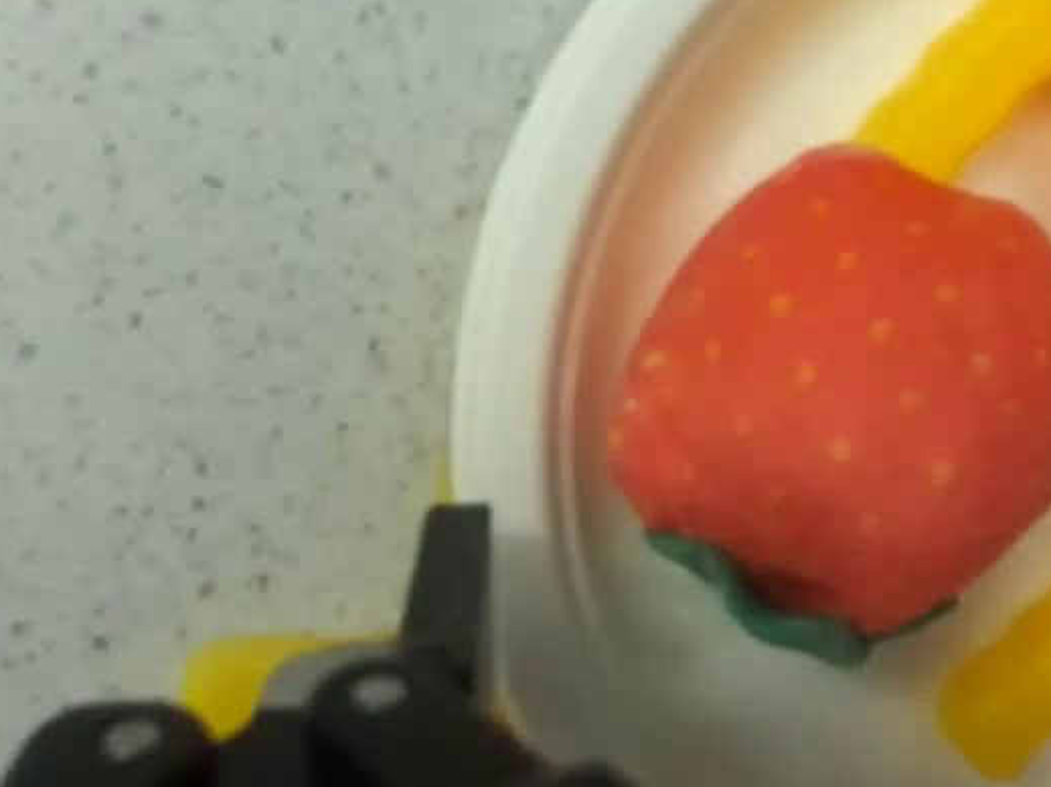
Q: what depth is the red strawberry plush at
In cm, please. Digits only.
A: 14.7
Q: How much jaw opening does the red strawberry plush require? In cm, please. Digits only.
A: 5.3
